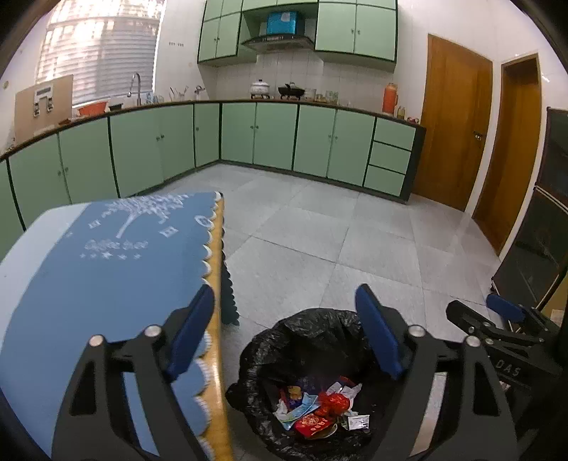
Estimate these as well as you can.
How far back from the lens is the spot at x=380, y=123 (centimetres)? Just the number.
164.3

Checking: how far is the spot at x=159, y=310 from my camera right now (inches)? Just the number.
7.3

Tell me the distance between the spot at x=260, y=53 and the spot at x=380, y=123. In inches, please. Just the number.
73.2

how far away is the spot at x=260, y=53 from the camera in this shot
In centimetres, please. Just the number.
210.5

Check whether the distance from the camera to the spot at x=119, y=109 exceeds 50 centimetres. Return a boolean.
True

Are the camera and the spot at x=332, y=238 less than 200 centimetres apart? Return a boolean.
True

